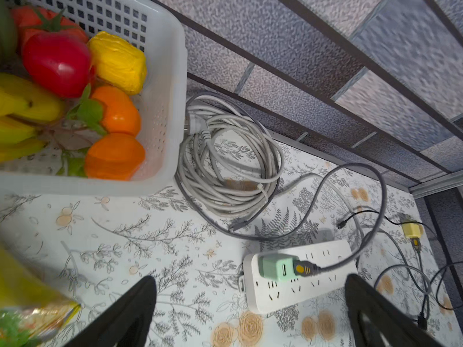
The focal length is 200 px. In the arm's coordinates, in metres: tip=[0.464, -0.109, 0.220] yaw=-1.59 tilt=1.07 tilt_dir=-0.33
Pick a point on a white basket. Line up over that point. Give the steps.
White basket: at (138, 20)
Where the gripper would land: (171, 288)
Offset right in the image ≈ -0.118 m
Offset up in the image ≈ 0.305 m
Image right, in the arm's axes = (cos(yaw), sin(yaw)) = (cos(-1.59), sin(-1.59)) = (-0.019, -1.000)
Image up, in the arm's axes = (-sin(yaw), cos(yaw)) = (1.000, -0.019)
Move = offset right × image right + offset up × image up = -0.118 × (-0.019, -1.000) + 0.305 × (1.000, -0.019) = (0.307, 0.112) m
Target = tip + move = (0.464, -0.109) + (0.307, 0.112) = (0.771, 0.003) m
Length of the move = √(0.307² + 0.112²) = 0.327 m
Lined up to begin with (within 0.02 m)? 0.327 ≥ 0.02, so no
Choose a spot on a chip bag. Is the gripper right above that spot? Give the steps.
Chip bag: at (18, 312)
Where the gripper would land: (171, 288)
Offset right in the image ≈ -0.123 m
Offset up in the image ≈ -0.016 m
Image right, in the arm's axes = (cos(yaw), sin(yaw)) = (cos(-1.59), sin(-1.59)) = (-0.019, -1.000)
Image up, in the arm's axes = (-sin(yaw), cos(yaw)) = (1.000, -0.019)
Move = offset right × image right + offset up × image up = -0.123 × (-0.019, -1.000) + (-0.016) × (1.000, -0.019) = (-0.014, 0.123) m
Target = tip + move = (0.464, -0.109) + (-0.014, 0.123) = (0.450, 0.014) m
Length of the move = √((-0.014)² + 0.123²) = 0.124 m
Lined up (within 0.02 m)? 0.124 ≥ 0.02, so no
